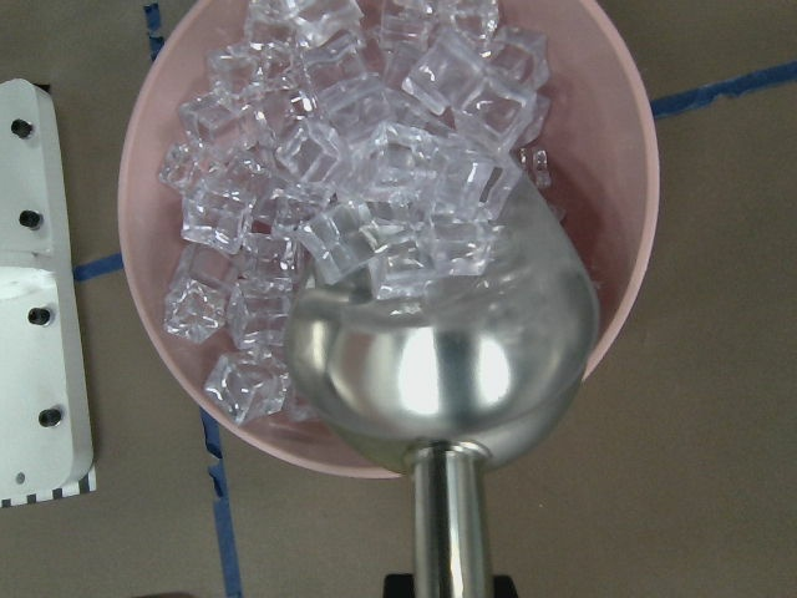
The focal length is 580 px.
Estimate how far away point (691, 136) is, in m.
0.273
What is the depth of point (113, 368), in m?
0.345
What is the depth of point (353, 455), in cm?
20.5
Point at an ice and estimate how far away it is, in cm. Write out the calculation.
Pixel: (250, 386)
Opposite edges: (221, 356), (278, 410)
Span in the image = √((278 - 221)² + (410 - 356)²) = 79 px
Real span ≈ 3.3 cm
Depth = focal length · real span / span in the image = 580 · 3.3 / 79 = 24.2 cm
